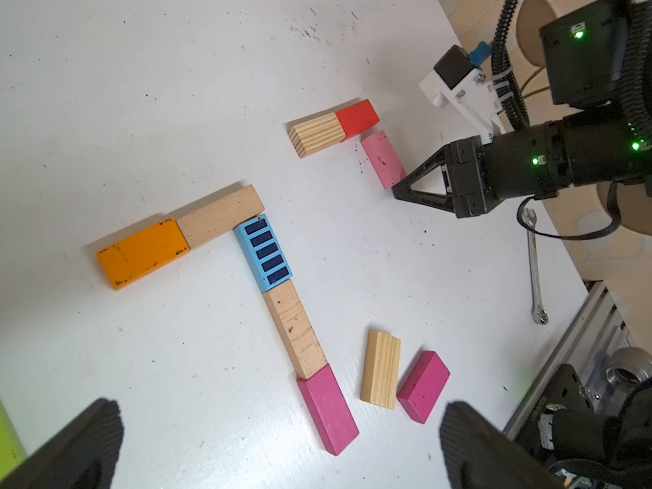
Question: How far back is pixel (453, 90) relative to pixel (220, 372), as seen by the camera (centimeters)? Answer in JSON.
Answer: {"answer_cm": 8.5}

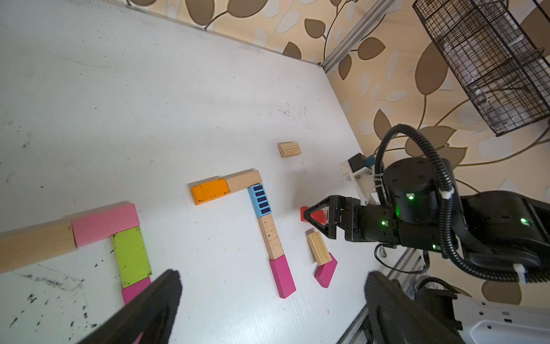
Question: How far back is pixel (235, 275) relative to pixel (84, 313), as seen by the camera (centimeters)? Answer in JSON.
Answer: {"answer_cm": 9.8}

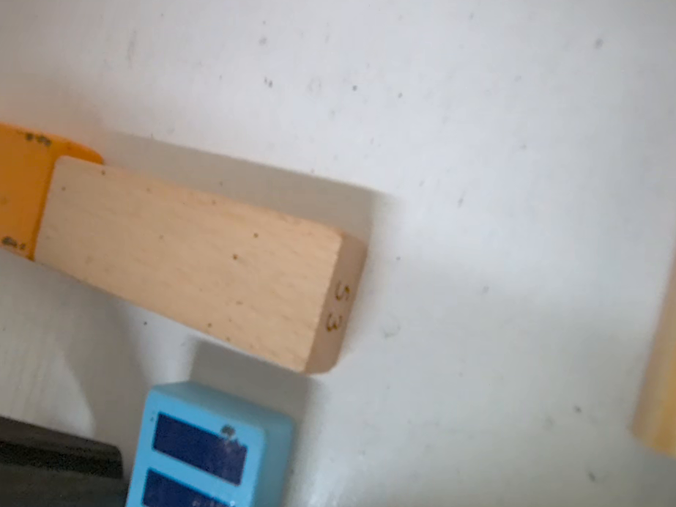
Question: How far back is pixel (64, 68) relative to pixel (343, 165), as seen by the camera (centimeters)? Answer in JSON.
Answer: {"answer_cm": 3.1}

